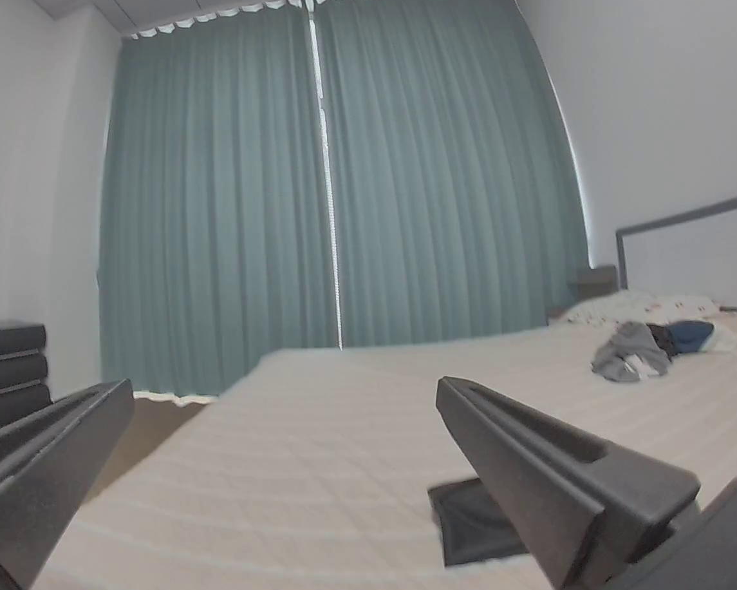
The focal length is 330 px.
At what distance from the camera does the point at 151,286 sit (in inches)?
74.68

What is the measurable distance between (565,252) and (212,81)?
273.0 centimetres

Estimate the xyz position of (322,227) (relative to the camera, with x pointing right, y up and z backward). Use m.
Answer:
(-0.273, 0.405, -1.979)

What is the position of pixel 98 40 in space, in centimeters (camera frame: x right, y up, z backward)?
(-198.1, 189.1, -149.0)

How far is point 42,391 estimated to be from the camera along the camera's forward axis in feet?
4.419

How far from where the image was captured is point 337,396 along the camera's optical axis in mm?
1021

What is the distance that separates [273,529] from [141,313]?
2014mm

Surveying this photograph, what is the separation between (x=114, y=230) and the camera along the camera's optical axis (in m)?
1.853

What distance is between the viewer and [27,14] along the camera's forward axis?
982 mm

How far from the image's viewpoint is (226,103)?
189.6 centimetres

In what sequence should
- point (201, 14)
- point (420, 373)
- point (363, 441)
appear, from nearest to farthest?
1. point (363, 441)
2. point (420, 373)
3. point (201, 14)

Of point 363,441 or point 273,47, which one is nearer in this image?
point 363,441

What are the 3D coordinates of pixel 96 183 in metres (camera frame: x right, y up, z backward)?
(-1.915, 0.738, -1.767)

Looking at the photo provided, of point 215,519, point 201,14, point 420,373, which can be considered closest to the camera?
point 215,519

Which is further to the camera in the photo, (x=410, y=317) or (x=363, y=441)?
(x=410, y=317)

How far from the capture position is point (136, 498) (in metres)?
0.420

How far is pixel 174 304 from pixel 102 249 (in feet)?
2.372

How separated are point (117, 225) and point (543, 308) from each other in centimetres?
292.9

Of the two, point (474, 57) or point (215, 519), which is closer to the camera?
point (215, 519)

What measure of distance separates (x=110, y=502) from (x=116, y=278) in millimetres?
2029

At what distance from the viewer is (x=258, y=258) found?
1.954m

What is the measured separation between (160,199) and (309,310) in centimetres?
125.4

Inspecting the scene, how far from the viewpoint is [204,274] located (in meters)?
1.929
